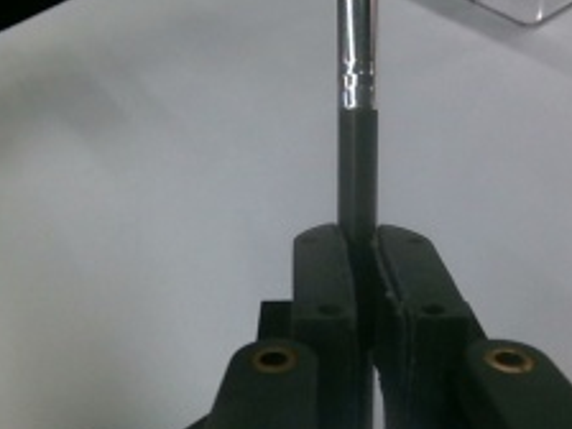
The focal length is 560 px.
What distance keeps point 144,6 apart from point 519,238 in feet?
1.049

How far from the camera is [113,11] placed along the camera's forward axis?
0.414 meters

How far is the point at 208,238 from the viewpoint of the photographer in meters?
0.242

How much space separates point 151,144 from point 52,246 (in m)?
0.072

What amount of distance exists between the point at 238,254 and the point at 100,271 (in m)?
0.063

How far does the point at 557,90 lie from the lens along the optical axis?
0.245 metres

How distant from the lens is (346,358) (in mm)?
72

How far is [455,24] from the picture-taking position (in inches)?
11.68

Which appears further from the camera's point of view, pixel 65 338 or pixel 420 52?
pixel 420 52

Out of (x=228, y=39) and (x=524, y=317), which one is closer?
(x=524, y=317)

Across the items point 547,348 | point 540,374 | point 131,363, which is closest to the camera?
point 540,374

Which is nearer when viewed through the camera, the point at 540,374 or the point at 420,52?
the point at 540,374

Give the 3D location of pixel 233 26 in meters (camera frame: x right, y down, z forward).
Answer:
(-0.032, -0.118, 0.355)

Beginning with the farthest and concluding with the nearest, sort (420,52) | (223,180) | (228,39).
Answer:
1. (228,39)
2. (420,52)
3. (223,180)

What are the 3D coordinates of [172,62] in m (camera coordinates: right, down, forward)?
(-0.069, -0.093, 0.346)

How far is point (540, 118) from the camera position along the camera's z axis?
0.780 ft

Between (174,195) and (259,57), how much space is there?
0.107m

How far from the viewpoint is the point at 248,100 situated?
0.984 feet

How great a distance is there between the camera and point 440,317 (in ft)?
0.229

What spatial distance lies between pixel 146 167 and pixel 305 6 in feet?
0.488

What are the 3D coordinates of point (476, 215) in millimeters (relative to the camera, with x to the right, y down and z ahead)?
(74, 1, 213)

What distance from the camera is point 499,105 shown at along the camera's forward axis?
0.249 m
